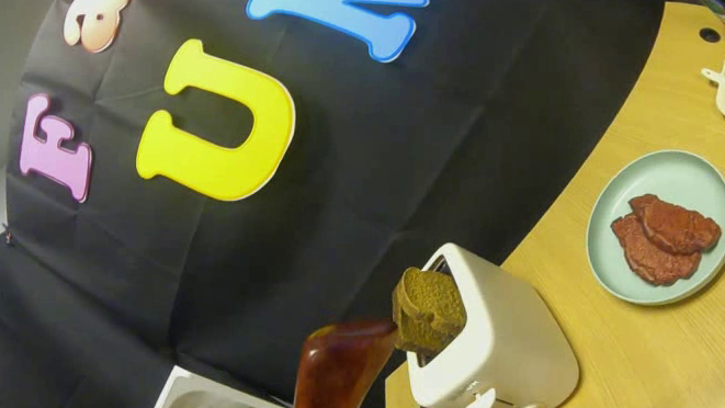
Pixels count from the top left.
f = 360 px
| closer to camera (the white toaster at [500, 357] vs the bread slice at [430, 307]) | the white toaster |
| depth of the spoon at [336, 378] | 3 inches |
| range to the point at [314, 398] | 3 inches |
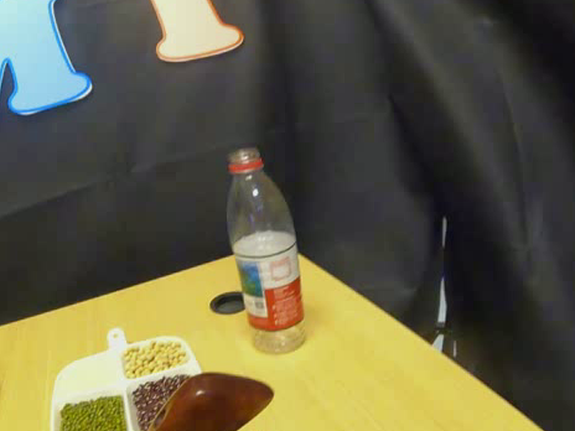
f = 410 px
| closer to camera (the point at [24, 420] vs the point at [233, 297]) | the point at [24, 420] |
| depth of the point at [426, 422] | 11 inches |
| range to the point at [17, 240] | 23 inches |
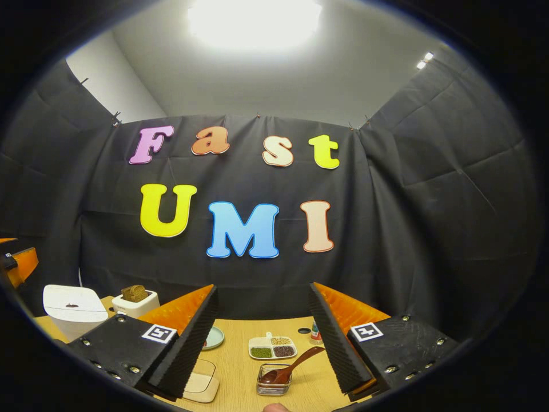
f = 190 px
| closer to camera (the point at [238, 101] vs the point at [230, 130]) | the point at [230, 130] |
| depth of the green plate at [213, 337] | 19 inches |
| range to the point at [258, 341] | 20 inches |
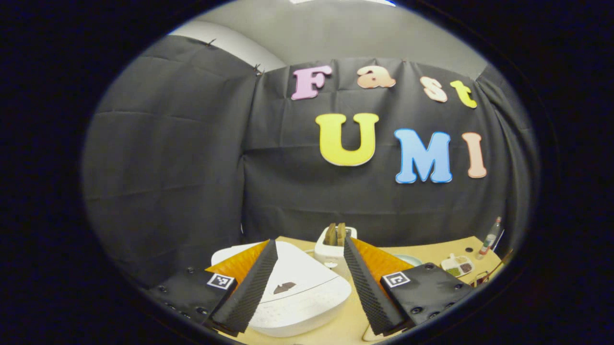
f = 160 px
| closer to camera (the point at [399, 268] vs the point at [211, 122]) | the point at [399, 268] |
| depth of the point at [239, 104] | 37 inches |
| range to the point at [238, 143] | 39 inches |
